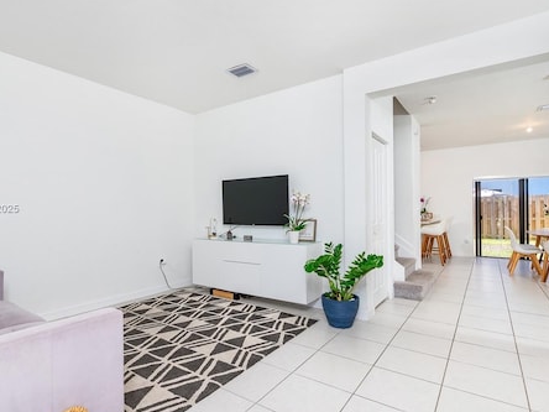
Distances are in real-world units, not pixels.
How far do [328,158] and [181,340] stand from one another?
8.02 feet

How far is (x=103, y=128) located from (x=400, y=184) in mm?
4381

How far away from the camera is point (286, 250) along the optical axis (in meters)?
3.51

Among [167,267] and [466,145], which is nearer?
[167,267]

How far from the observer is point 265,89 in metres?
4.00

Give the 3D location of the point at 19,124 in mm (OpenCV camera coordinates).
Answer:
(-2494, -792, 2929)

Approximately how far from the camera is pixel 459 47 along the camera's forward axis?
2.80 metres

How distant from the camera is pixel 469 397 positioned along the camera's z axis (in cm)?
195

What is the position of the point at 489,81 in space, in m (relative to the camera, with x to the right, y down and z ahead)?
(2.48, -1.45, 3.84)

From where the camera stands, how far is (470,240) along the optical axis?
25.3 feet

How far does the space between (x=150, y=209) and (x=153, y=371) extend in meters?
2.42

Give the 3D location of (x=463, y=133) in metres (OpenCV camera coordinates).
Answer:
(3.62, -1.40, 6.35)

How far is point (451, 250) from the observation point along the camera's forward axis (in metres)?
7.91

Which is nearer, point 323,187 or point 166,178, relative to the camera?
point 323,187

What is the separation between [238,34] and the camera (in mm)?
2690

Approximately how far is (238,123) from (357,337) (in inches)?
121

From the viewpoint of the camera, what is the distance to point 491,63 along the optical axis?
105 inches

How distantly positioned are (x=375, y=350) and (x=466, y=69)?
8.04 feet

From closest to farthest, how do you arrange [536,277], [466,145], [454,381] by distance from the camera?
[454,381] → [536,277] → [466,145]

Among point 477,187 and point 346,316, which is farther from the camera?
point 477,187

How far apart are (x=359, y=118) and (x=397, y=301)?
7.44 ft

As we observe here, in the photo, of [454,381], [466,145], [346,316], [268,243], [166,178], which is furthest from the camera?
[466,145]

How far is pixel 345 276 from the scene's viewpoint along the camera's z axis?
3068 mm
